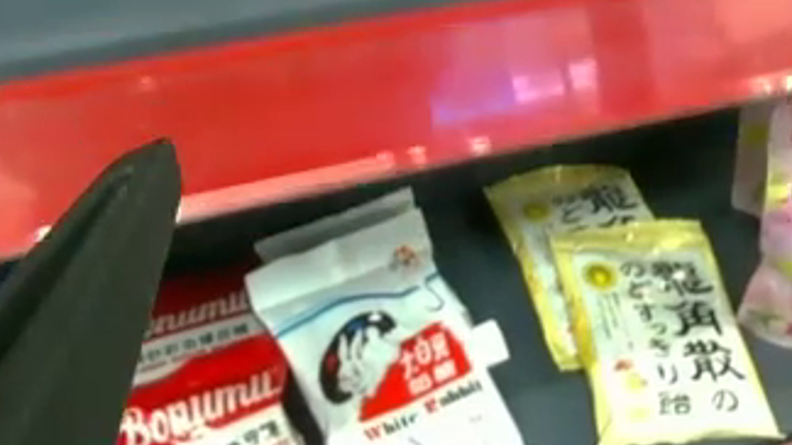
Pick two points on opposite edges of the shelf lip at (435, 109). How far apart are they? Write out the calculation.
True size ≈ 3.9 cm
Endpoints: (415, 13), (446, 161)
Size in pixels = √((446 − 415)² + (161 − 13)²) = 151 px
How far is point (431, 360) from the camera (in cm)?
55.6
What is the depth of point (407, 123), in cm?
20.6
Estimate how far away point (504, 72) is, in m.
0.209
